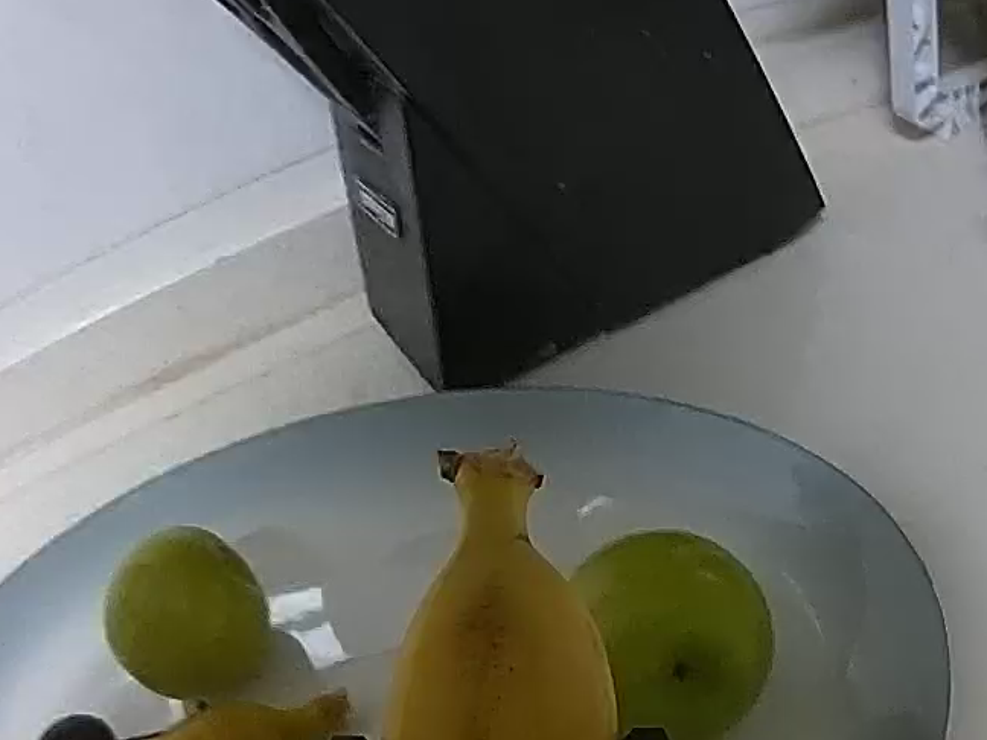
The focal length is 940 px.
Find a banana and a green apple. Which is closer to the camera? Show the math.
Banana: pixel (500, 704), depth ≈ 10.8 cm
Green apple: pixel (687, 629), depth ≈ 19.3 cm
Depths: 10.8 < 19.3
Closer: banana
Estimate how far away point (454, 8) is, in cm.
23.6
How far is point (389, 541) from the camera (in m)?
0.290
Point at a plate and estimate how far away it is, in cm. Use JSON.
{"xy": [340, 512], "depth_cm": 29.9}
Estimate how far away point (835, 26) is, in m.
0.396
